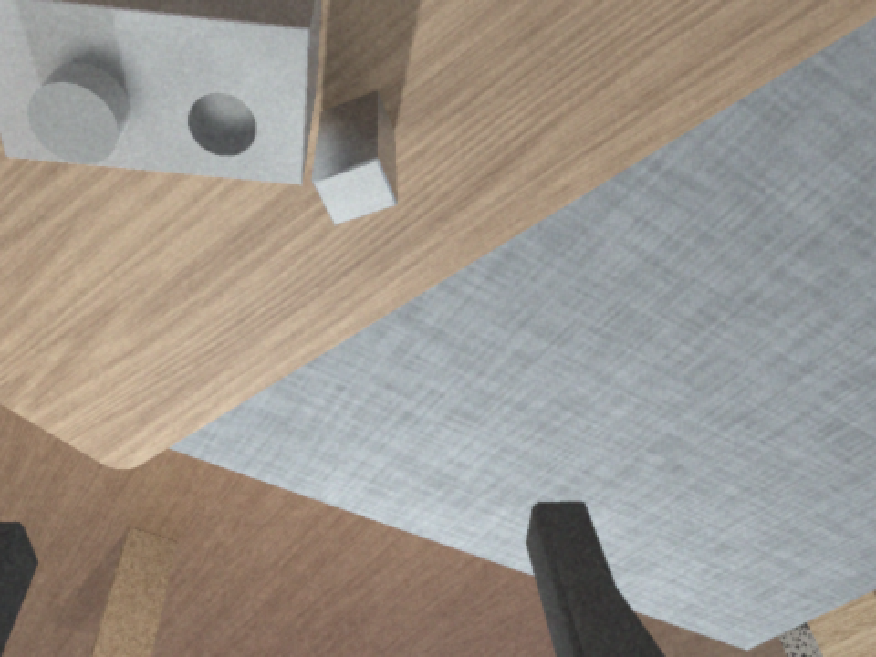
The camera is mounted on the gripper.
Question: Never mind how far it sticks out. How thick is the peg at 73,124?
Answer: roughly 2.5 cm

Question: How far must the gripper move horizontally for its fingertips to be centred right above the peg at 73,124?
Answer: roughly 7.1 cm

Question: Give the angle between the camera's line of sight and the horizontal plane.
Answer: roughly 48 deg

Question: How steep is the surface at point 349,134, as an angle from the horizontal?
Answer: roughly 90 deg

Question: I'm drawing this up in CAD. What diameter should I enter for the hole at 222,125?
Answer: roughly 2.1 cm

